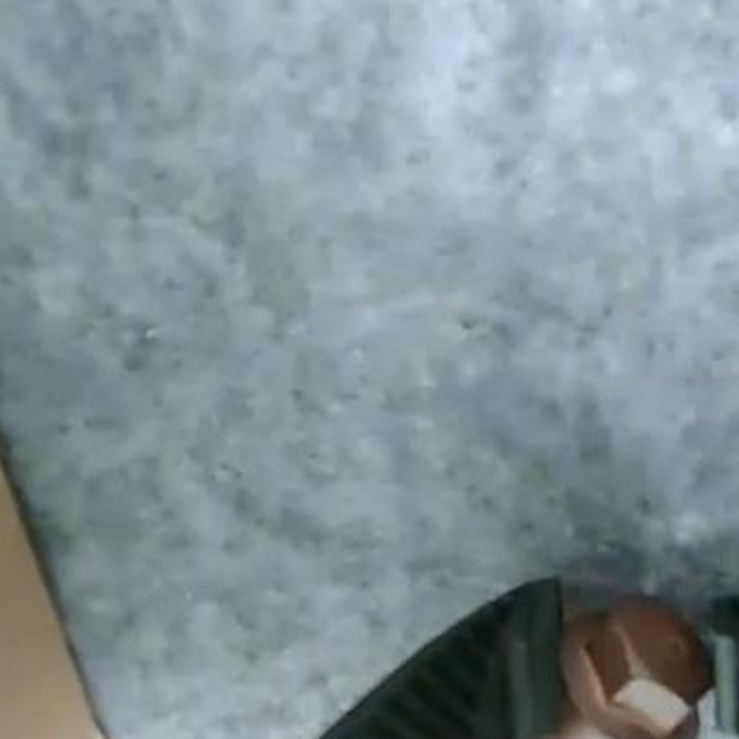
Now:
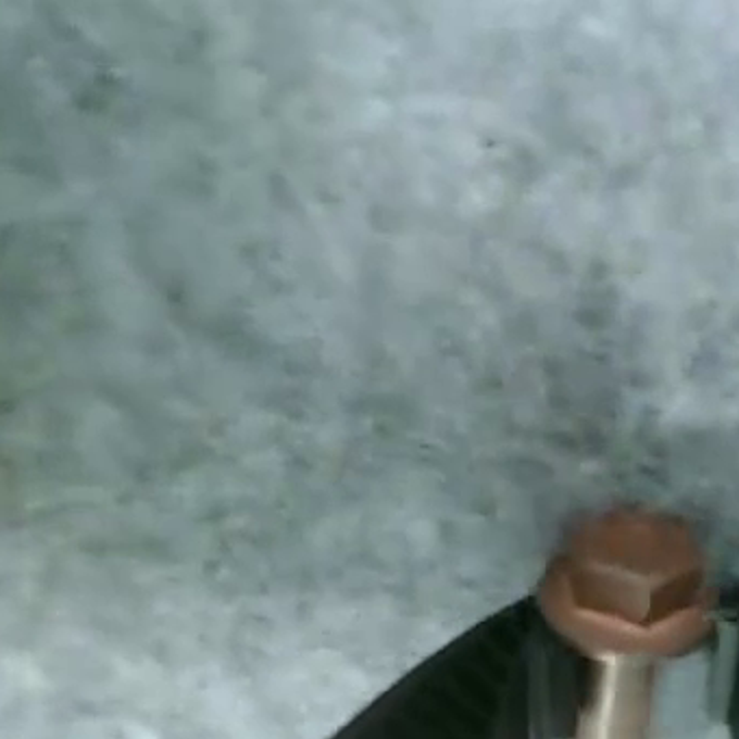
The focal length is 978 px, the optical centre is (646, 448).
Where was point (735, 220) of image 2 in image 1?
[704, 343]
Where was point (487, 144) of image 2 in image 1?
[467, 325]
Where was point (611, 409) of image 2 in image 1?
[634, 530]
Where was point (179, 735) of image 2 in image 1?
out of view
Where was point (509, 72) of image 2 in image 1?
[471, 261]
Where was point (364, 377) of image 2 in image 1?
[412, 541]
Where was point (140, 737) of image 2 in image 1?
out of view
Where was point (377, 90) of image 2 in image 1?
[363, 301]
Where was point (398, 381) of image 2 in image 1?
[442, 540]
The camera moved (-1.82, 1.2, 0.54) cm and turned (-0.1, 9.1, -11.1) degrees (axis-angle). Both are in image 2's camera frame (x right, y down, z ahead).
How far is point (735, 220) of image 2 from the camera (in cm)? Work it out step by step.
Same point in image 1: (704, 343)
Lens distortion: small
Without the rotation = (704, 343) rotated by (0.1, -9.1, 11.1) degrees = (569, 339)
Disparity in x = 569 - 735 = -166 px
Pixels from centre = 569 - 646 = -77 px
Depth = (focal length * move right - pixels from centre * move ahead) / disparity = (978 * (-1.82) - (-77) * 0.54) / (-166) = (-1779.96 - (-41.58)) / (-166) = -1738.38 / (-166) = 10.5 cm
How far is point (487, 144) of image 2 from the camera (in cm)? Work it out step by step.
Same point in image 1: (467, 325)
Lens distortion: small
Without the rotation = (467, 325) rotated by (0.1, -9.1, 11.1) degrees = (330, 269)
Disparity in x = 330 - 487 = -157 px
Pixels from centre = 330 - 646 = -316 px
Depth = (focal length * move right - pixels from centre * move ahead) / disparity = (978 * (-1.82) - (-316) * 0.54) / (-157) = (-1779.96 - (-170.64)) / (-157) = -1609.32 / (-157) = 10.3 cm
